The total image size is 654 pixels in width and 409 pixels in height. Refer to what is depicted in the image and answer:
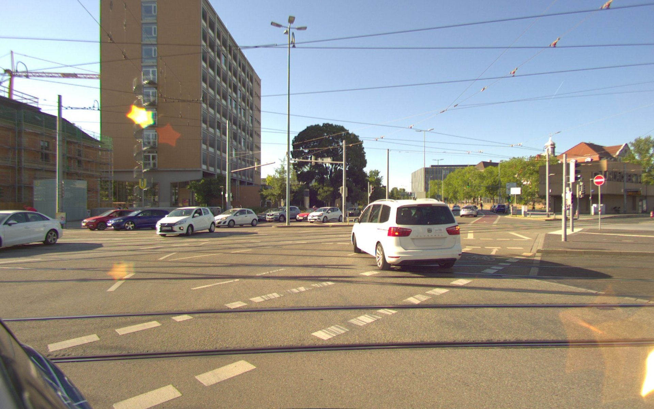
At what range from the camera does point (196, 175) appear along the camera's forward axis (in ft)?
193

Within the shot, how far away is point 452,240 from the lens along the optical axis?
7.11 metres

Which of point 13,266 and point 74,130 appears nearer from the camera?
point 13,266

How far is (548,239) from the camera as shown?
15208 mm

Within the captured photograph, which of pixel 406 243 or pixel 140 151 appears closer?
pixel 406 243

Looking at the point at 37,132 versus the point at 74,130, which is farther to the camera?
the point at 74,130

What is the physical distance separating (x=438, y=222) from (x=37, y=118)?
2060 inches

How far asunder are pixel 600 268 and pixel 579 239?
839 centimetres

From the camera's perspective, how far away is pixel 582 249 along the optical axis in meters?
11.7

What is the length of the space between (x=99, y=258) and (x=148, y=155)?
54997mm

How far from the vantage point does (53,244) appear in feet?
47.5

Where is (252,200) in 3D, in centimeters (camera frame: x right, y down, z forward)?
(-1286, -42, 6273)

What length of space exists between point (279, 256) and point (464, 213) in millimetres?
5637

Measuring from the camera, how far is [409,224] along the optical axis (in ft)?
23.3

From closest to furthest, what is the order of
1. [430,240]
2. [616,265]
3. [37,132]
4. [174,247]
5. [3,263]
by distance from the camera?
[430,240] < [616,265] < [3,263] < [174,247] < [37,132]

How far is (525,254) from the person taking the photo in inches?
425

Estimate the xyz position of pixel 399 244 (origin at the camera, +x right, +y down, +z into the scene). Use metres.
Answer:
(1.66, 0.85, 7.26)

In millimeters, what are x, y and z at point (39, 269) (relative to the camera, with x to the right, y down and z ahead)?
(-7112, 1625, 8550)

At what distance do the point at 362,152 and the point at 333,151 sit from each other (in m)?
7.75

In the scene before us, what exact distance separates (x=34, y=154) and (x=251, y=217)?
103ft

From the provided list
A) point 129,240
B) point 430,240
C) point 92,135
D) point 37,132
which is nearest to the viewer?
point 430,240

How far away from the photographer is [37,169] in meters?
39.0

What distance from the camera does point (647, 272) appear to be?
7.85 metres
